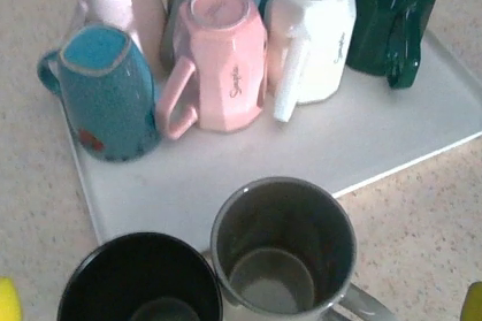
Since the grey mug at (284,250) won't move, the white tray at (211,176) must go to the right in the image to meet it.
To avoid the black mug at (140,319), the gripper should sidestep right.
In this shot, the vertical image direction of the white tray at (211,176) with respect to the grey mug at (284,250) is up.
